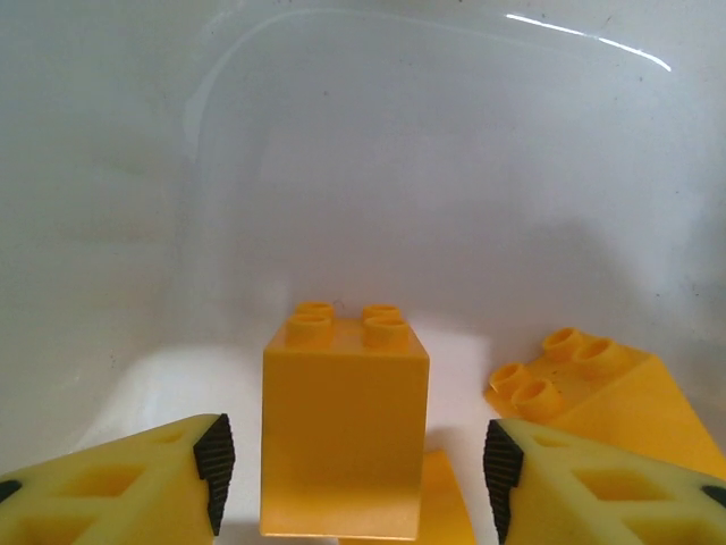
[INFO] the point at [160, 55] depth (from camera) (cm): 10.0
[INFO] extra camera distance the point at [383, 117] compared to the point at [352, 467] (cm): 2.2
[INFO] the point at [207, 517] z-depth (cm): 8.0
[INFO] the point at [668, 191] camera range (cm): 10.9
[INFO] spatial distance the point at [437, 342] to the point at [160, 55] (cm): 9.5
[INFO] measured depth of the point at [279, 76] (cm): 10.5
